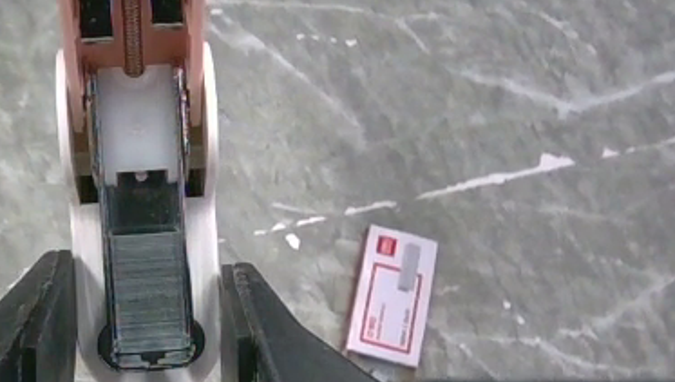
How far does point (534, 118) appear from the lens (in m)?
0.49

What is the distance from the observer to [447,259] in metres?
0.45

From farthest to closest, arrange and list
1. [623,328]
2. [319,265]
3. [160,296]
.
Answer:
1. [623,328]
2. [319,265]
3. [160,296]

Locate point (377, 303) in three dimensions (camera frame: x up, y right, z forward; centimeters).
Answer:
(-5.8, 1.9, 42.1)

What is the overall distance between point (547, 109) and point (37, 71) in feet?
0.99

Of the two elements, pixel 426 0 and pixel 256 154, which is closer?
pixel 256 154

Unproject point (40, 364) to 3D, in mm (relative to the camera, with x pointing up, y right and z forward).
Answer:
(-22, -38, 96)

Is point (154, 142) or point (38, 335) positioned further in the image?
point (154, 142)

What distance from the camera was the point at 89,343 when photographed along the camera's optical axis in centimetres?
14.0

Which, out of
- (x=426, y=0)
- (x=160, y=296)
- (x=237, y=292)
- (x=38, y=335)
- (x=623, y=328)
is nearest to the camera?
(x=38, y=335)

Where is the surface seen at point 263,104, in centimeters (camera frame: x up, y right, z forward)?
(5.0, -4.4, 45.2)

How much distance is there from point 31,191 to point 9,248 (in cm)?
3.4

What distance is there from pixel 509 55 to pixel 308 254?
0.597ft

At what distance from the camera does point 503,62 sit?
1.646 ft

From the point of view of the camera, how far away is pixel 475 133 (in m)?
0.48

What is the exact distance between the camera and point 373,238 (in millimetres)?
431

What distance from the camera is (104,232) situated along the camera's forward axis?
0.14m

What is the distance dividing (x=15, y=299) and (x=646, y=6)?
51.3 centimetres

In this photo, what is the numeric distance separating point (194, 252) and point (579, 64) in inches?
16.29

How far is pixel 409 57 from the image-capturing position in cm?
48.6

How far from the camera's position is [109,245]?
0.14m

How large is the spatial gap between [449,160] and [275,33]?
4.92 inches
